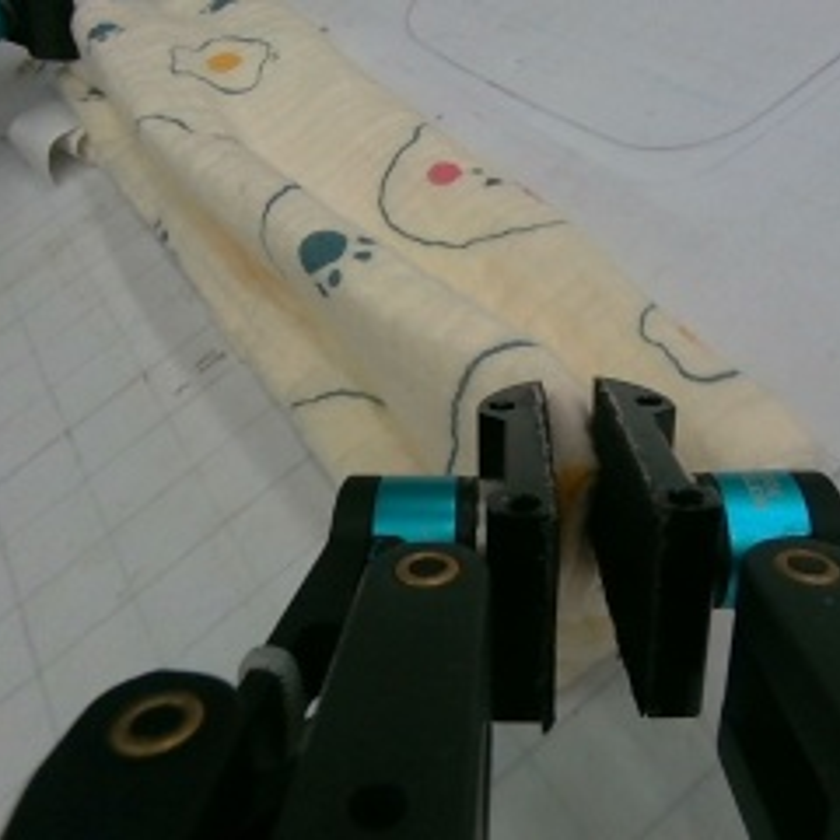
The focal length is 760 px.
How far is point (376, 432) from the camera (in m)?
0.150
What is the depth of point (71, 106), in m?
0.280
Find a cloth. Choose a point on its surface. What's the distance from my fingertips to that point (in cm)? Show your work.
Where the fingertips would meet: at (549, 463), depth ≈ 11.2 cm
Cloth: at (404, 288), depth ≈ 14.1 cm
Ahead = object depth − fingertip depth = 14.1 − 11.2 = 2.9 cm
Right of the fingertips ≈ -2.4 cm
Down from the fingertips ≈ -3.1 cm
Distance = √(ahead² + right² + down²) = √(2.9² + (-2.4)² + (-3.1)²) = 4.9 cm
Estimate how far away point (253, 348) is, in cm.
18.5
